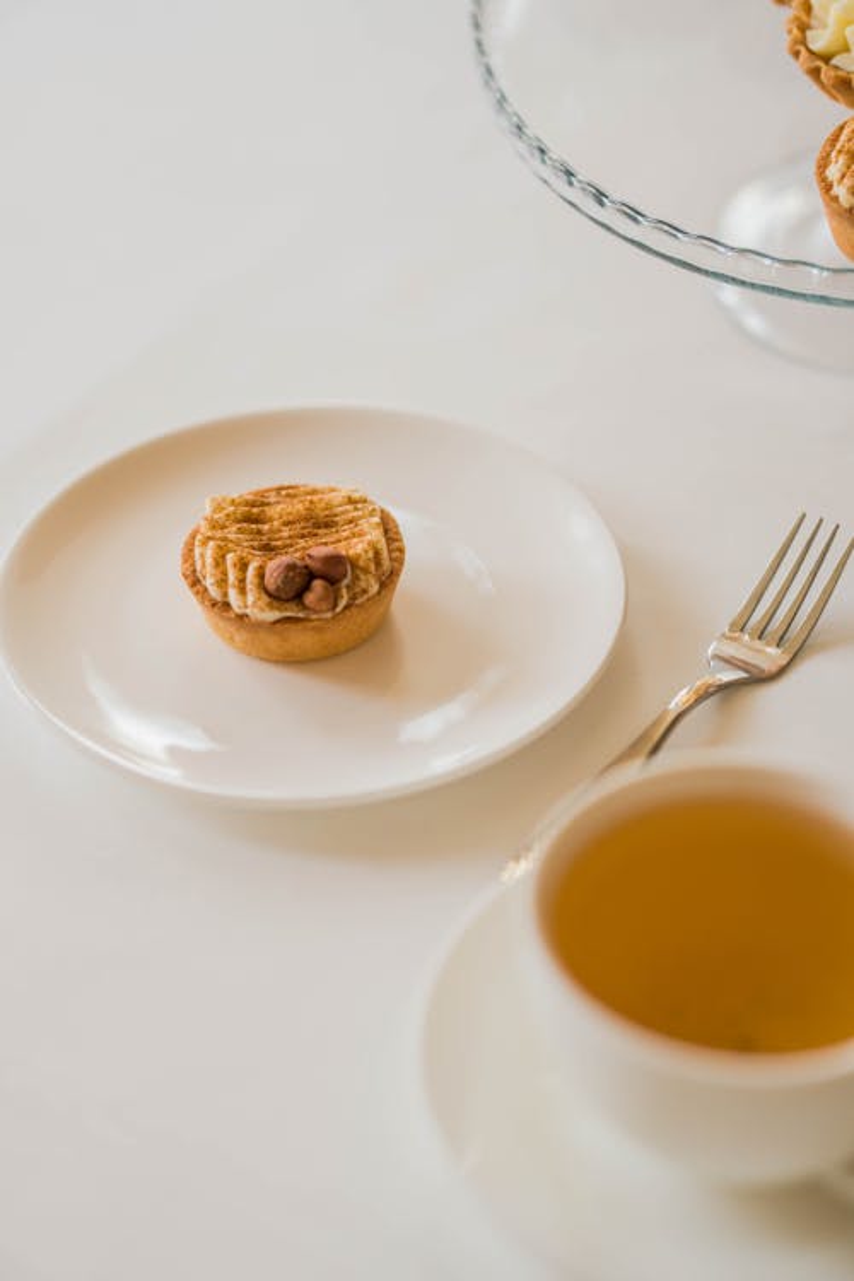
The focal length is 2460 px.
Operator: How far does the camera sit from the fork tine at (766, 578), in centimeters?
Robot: 79.0
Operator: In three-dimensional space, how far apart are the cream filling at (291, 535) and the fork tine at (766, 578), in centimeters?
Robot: 15.3
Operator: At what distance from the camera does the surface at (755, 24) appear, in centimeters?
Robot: 102.0
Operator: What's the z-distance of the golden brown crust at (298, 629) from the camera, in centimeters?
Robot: 75.9
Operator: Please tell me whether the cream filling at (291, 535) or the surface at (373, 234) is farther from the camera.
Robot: surface at (373, 234)
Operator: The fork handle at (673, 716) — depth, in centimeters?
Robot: 73.1
